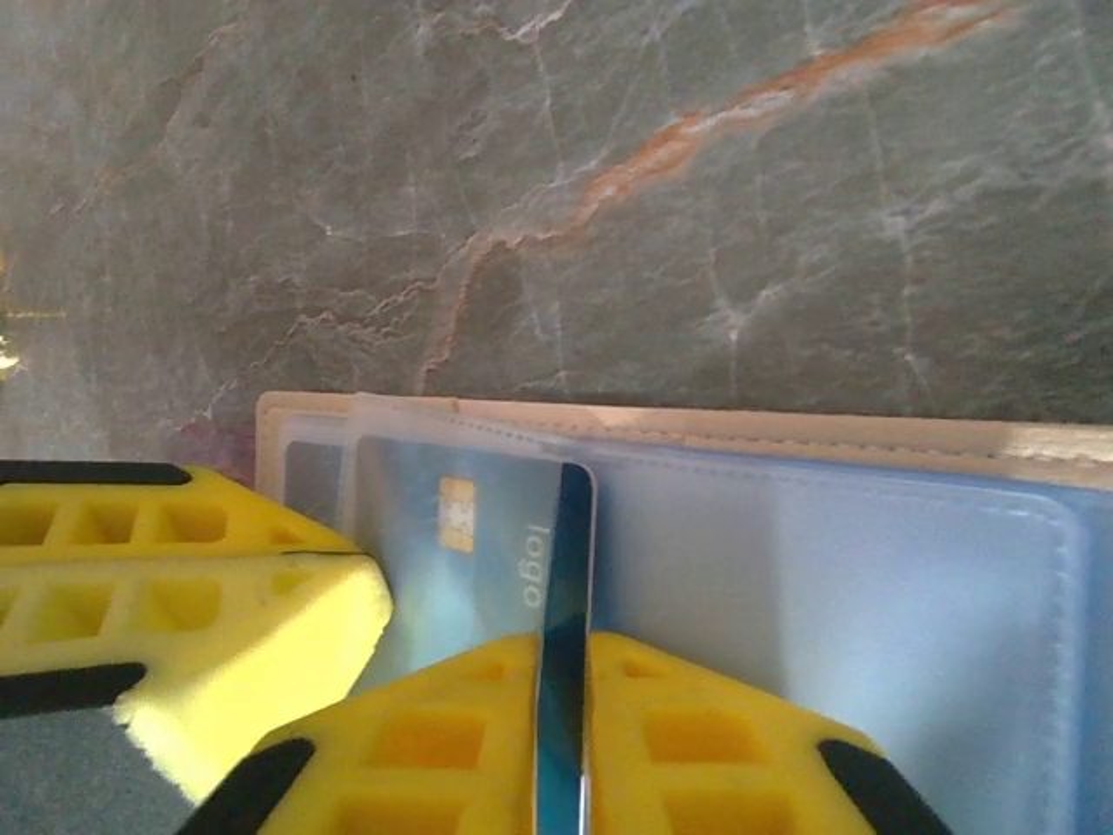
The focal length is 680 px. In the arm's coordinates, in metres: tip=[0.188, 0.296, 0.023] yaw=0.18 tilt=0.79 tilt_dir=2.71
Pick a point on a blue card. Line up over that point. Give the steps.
Blue card: pixel (463, 538)
Going straight down, the gripper lands at: (566, 667)
Offset right in the picture ≈ -0.019 m
Offset up in the picture ≈ 0.016 m
Picture right, in the arm's axes = (cos(yaw), sin(yaw)) = (cos(0.18), sin(0.18)) = (0.984, 0.179)
Picture up, in the arm's axes = (-sin(yaw), cos(yaw)) = (-0.179, 0.984)
Move = offset right × picture right + offset up × picture up = -0.019 × (0.984, 0.179) + 0.016 × (-0.179, 0.984) = (-0.022, 0.012) m
Target = tip + move = (0.188, 0.296) + (-0.022, 0.012) = (0.166, 0.308) m
Distance to move = √((-0.022)² + 0.012²) = 0.025 m
Lined up before the move (within 0.02 m)? 0.025 ≥ 0.02, so no
